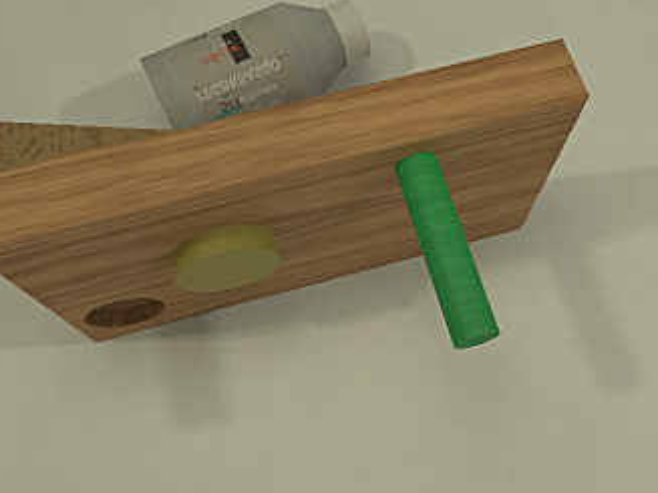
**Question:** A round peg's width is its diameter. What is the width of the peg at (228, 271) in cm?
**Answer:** 3.7 cm

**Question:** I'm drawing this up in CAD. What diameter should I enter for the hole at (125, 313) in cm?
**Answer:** 3.1 cm

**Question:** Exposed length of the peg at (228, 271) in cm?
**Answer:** 0.9 cm

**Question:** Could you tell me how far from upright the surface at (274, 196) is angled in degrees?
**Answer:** 0 deg

